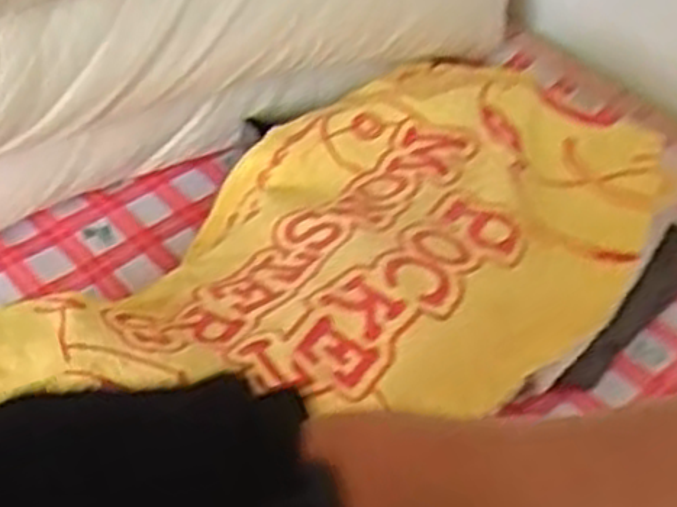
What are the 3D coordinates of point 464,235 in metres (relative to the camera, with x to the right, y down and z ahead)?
(0.110, -0.017, 0.976)

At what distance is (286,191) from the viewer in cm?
106.4

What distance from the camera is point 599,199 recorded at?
3.447ft

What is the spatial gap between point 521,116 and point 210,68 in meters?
0.33

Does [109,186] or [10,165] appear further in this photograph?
[109,186]

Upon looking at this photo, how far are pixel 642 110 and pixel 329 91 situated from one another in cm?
38.2

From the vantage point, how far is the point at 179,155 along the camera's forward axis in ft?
3.78

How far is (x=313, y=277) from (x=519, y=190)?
22.1cm

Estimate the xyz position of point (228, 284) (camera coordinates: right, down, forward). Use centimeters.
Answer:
(-9.8, 2.8, 93.9)

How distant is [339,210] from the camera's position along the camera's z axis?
1.00m

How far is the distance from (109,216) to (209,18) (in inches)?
11.58

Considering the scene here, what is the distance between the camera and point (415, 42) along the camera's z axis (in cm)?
118.2

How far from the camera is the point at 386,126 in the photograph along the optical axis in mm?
1088

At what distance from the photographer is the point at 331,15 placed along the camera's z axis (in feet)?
3.47

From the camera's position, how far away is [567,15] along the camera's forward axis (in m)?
1.32

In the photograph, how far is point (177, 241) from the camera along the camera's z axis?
1127mm

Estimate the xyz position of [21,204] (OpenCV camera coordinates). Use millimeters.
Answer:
(-321, -49, 1037)

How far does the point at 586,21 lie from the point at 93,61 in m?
0.65

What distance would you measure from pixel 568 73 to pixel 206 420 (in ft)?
3.66
